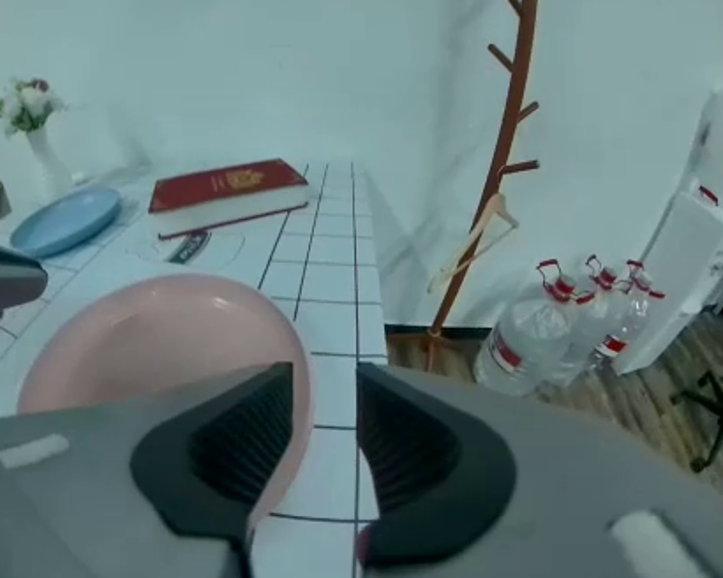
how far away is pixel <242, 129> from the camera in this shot 57.3 centimetres
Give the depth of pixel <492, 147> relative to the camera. 63.1 centimetres
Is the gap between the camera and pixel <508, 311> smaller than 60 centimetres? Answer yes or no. no
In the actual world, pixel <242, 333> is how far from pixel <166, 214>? 24.8 centimetres
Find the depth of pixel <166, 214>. 32.1 centimetres
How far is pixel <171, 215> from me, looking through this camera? 32.7 centimetres
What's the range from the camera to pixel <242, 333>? 23.6 centimetres
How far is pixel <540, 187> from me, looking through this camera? 70.2 centimetres
